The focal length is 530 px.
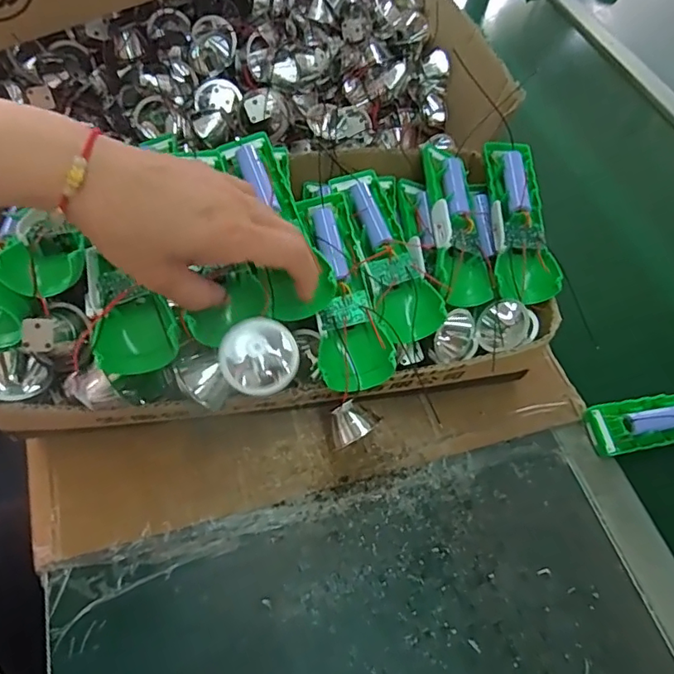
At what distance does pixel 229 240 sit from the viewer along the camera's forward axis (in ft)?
0.886

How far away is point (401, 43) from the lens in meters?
0.537

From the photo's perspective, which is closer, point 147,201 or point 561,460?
point 147,201

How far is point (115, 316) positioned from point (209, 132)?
0.690 ft

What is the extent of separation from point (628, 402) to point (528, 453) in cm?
9.3

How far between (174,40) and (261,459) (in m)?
0.390

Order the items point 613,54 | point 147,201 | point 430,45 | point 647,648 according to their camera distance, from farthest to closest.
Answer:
point 613,54, point 430,45, point 647,648, point 147,201

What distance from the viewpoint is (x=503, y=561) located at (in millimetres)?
382

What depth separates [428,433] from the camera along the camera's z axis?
16.58 inches

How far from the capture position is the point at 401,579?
0.371 m

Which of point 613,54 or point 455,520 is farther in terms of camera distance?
point 613,54

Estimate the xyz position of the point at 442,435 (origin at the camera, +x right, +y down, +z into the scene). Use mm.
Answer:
(84, 79, 421)

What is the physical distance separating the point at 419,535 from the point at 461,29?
0.465 m

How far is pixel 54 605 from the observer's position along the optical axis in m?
0.337

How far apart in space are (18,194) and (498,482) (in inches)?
14.43

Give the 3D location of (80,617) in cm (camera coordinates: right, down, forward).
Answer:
(-16.2, 17.7, 33.5)

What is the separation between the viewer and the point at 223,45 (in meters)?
0.494

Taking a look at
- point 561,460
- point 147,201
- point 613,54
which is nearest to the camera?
point 147,201

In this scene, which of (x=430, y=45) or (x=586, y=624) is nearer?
(x=586, y=624)

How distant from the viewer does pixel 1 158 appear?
0.227 meters

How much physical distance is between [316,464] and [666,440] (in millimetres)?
278

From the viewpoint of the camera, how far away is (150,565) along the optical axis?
1.172ft

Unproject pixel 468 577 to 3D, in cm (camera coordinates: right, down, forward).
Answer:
(9.3, 17.0, 37.5)
